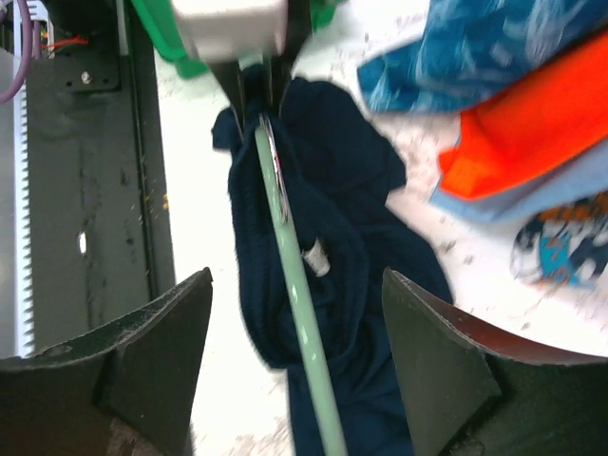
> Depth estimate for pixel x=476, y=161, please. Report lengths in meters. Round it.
0.43
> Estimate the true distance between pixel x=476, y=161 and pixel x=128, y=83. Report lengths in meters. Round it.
0.42
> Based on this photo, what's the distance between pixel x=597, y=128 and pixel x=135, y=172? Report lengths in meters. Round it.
0.44
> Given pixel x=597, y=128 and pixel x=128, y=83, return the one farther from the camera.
pixel x=128, y=83
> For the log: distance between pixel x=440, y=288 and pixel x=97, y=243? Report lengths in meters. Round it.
0.37
